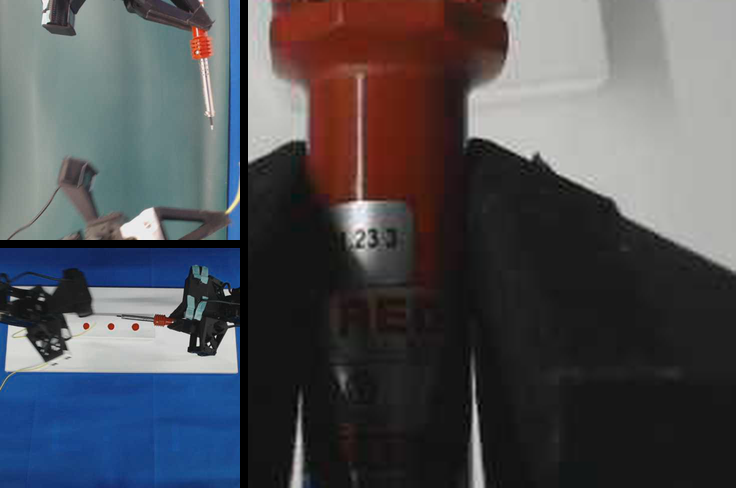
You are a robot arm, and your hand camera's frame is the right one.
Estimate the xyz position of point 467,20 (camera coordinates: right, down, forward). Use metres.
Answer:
(-0.002, -0.022, 0.150)

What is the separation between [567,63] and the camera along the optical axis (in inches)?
10.47

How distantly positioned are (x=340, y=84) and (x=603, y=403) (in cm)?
7.6

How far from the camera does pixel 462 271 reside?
15.0 cm

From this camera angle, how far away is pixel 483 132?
0.922 ft

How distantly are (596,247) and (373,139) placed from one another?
1.69 inches

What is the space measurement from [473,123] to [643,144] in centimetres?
3.1

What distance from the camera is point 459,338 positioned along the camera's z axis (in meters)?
0.148

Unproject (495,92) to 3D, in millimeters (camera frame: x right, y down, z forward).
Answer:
(1, -26, 266)

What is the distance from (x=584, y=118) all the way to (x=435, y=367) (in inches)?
5.66

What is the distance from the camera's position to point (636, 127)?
0.932 ft

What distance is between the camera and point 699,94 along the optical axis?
286mm

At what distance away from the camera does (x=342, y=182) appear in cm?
14.8

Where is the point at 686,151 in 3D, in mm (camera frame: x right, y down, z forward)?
(35, -17, 284)

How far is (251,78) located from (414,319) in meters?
0.143

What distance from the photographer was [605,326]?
9.3 centimetres

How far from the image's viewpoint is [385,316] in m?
0.145

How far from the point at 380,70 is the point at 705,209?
0.472ft

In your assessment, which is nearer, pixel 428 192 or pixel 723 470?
pixel 723 470
